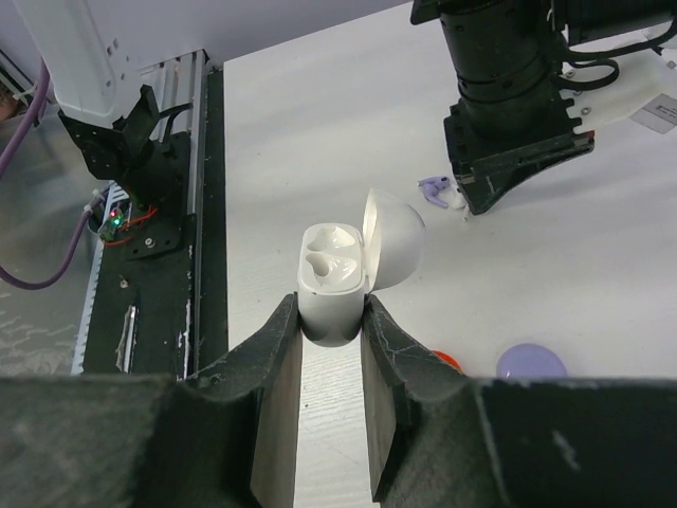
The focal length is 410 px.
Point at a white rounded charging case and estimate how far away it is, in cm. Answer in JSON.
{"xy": [344, 264], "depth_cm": 12.8}
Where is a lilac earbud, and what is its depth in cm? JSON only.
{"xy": [431, 185], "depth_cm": 42.4}
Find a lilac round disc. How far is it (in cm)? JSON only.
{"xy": [525, 360], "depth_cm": 31.2}
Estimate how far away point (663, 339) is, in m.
0.31
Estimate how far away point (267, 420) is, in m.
0.07
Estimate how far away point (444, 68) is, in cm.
52.5
